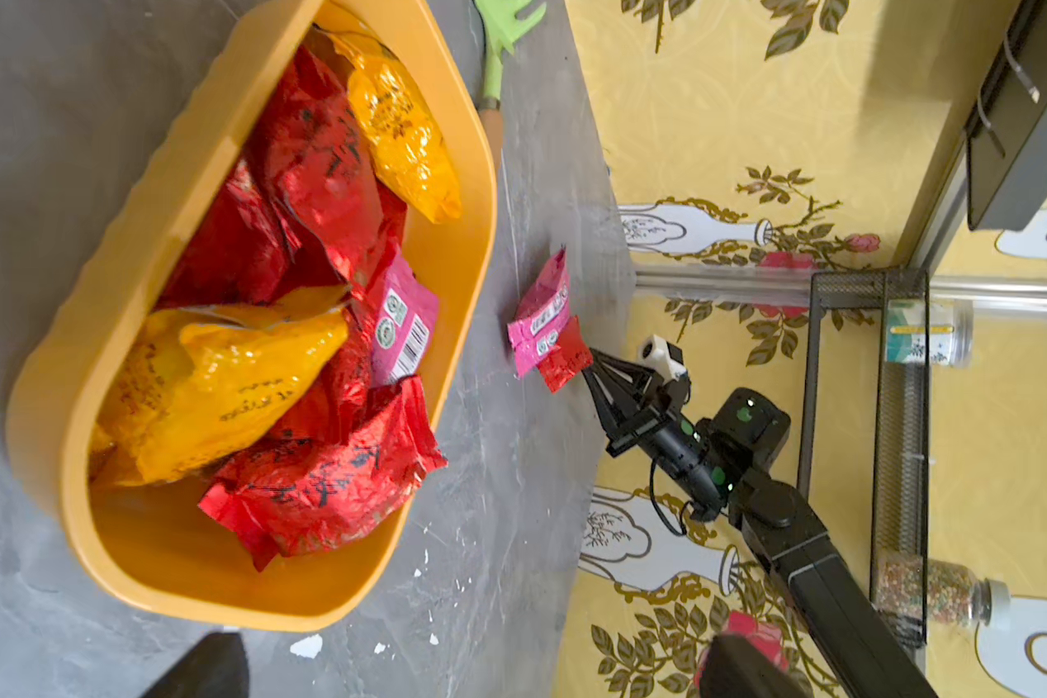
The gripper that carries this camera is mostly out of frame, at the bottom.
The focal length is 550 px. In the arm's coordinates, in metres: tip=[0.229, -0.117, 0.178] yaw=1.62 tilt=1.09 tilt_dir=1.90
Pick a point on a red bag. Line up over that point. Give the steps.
Red bag: at (305, 496)
Going straight down, the gripper lands at: (24, 477)
Gap right in the image: about 0.078 m
Gap up in the image: about -0.031 m
Image right, in the arm's axes = (cos(yaw), sin(yaw)) = (cos(1.62), sin(1.62)) = (-0.049, 0.999)
Image up, in the arm's axes = (-sin(yaw), cos(yaw)) = (-0.999, -0.049)
Move = gap right * image right + gap up * image up = 0.078 * (-0.049, 0.999) + (-0.031) * (-0.999, -0.049) = (0.027, 0.079) m
Target = tip + move = (0.229, -0.117) + (0.027, 0.079) = (0.256, -0.038) m
Distance to move = sqrt(0.027^2 + 0.079^2) = 0.083 m
Lined up already (within 0.02 m)? 0.083 >= 0.02, so no
